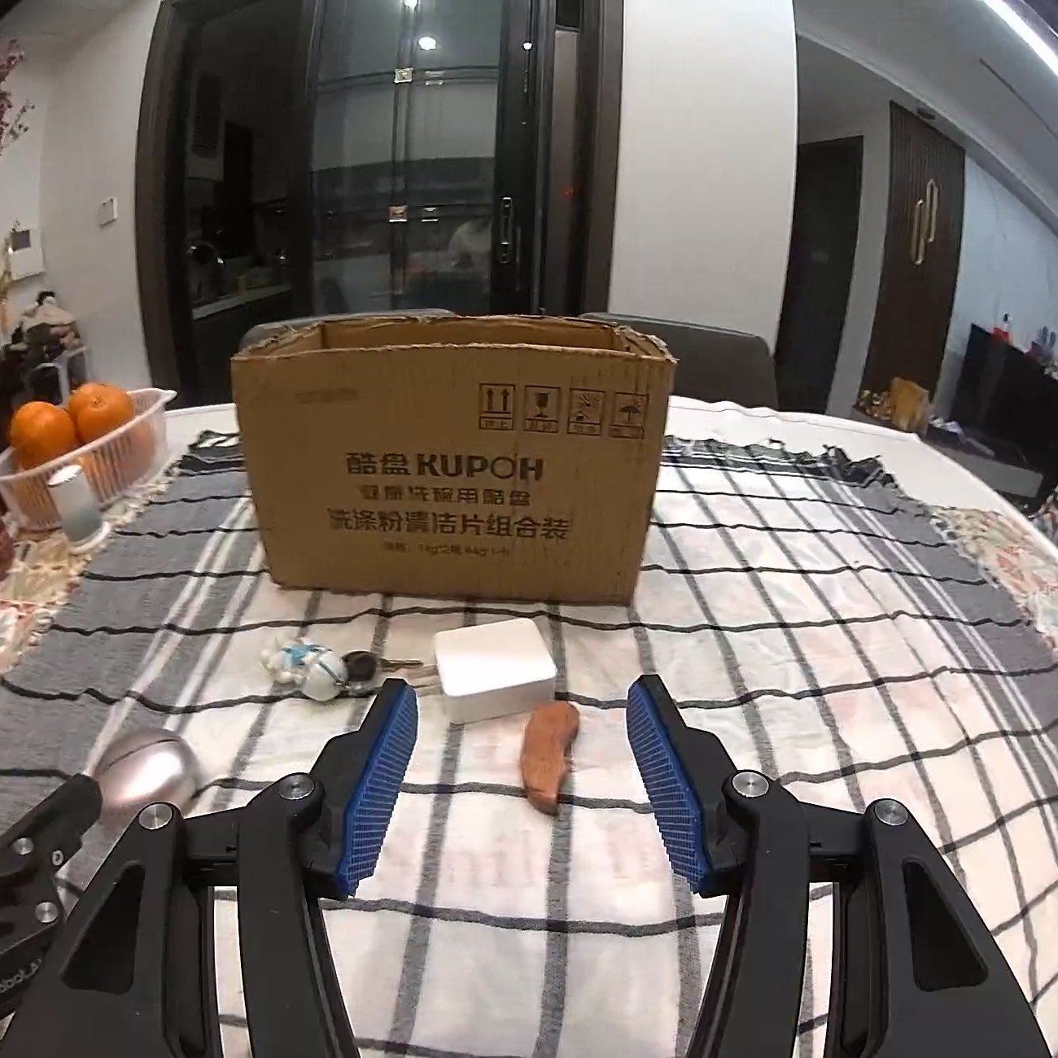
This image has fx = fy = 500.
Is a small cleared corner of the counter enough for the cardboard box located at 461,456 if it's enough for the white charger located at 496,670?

no

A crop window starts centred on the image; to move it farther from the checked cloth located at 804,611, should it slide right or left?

left

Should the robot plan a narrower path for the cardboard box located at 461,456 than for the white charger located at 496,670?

no

